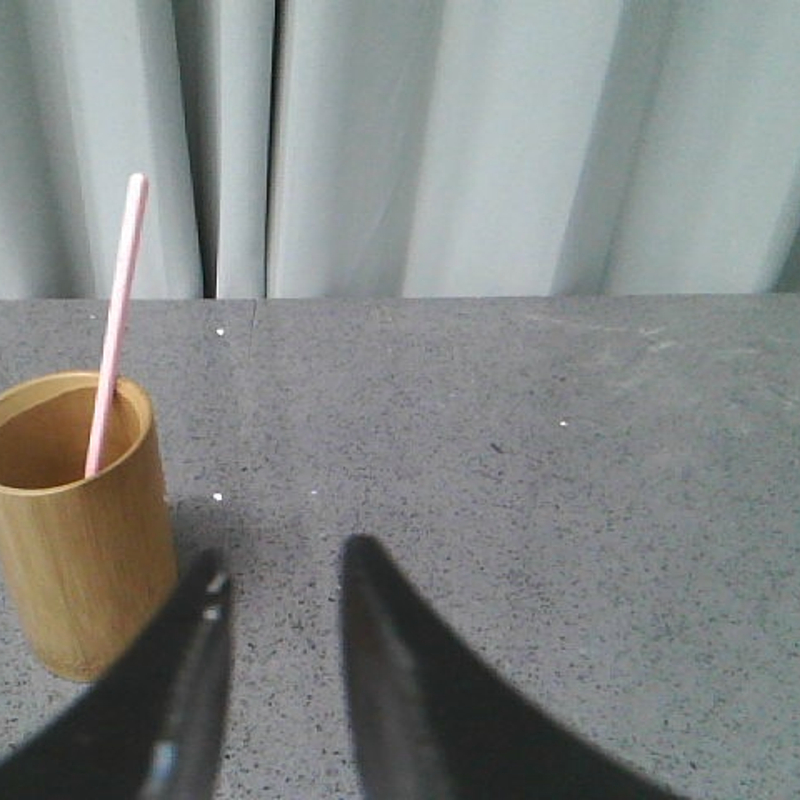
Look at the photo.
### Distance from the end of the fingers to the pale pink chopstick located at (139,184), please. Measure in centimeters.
28.3 cm

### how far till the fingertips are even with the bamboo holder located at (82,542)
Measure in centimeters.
19.2 cm

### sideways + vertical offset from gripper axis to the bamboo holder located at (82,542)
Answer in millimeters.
85 mm left, then 108 mm down

